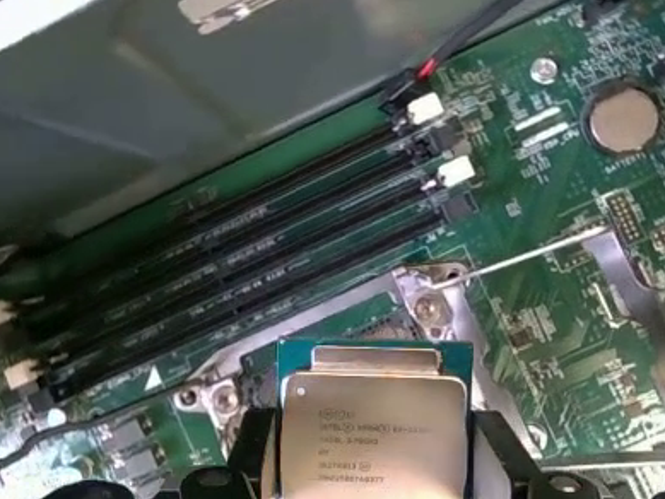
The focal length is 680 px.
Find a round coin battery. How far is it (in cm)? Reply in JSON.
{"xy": [623, 118], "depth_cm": 20.5}
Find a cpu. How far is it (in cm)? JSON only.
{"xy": [368, 440], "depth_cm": 14.0}
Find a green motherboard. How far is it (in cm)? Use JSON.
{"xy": [580, 199], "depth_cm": 21.2}
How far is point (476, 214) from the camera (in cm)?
21.5
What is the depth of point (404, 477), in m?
0.14
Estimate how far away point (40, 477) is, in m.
0.23
